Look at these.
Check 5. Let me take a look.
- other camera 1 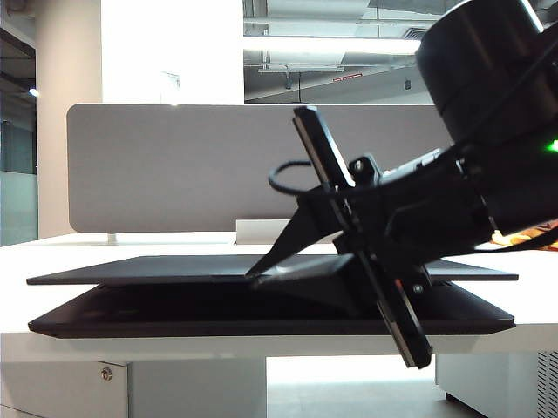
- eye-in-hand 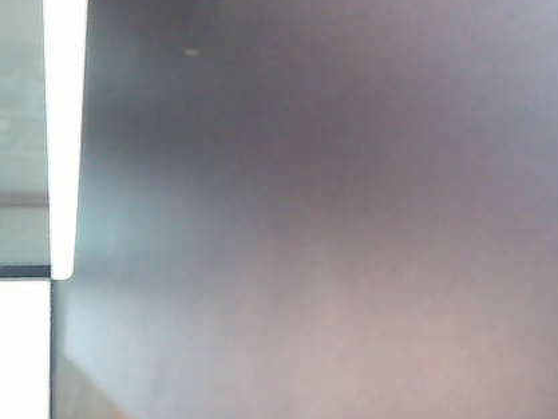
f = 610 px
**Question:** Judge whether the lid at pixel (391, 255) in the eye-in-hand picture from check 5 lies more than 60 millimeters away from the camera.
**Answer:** Yep.

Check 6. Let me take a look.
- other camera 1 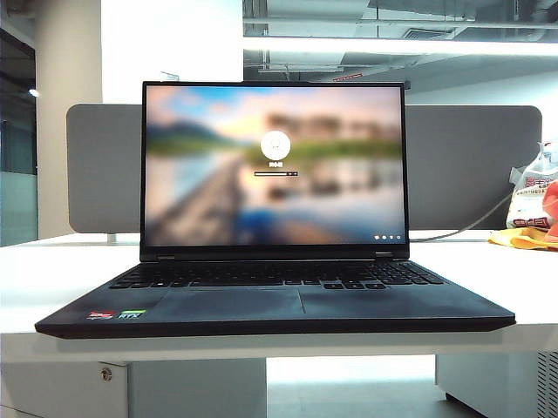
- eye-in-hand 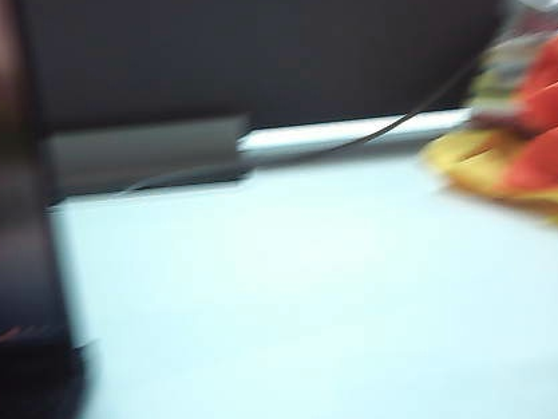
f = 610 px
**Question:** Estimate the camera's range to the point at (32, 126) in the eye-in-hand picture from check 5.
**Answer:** 2233 millimeters.

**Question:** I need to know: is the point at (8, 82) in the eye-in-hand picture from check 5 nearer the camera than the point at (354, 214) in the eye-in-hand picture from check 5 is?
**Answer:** Nope.

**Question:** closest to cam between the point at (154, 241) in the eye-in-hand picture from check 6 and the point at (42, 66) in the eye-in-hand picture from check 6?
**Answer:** The point at (154, 241) in the eye-in-hand picture from check 6.

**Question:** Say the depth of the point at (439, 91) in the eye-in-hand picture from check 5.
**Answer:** 92 millimeters.

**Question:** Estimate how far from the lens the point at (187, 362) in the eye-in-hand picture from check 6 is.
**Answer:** 412 millimeters.

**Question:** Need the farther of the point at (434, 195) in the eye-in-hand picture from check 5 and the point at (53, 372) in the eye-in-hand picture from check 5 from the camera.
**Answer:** The point at (53, 372) in the eye-in-hand picture from check 5.

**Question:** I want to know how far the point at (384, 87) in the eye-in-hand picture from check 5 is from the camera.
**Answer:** 102 millimeters.

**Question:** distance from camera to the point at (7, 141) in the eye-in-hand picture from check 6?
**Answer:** 346 millimeters.

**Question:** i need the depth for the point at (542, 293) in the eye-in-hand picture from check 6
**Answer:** 447 millimeters.

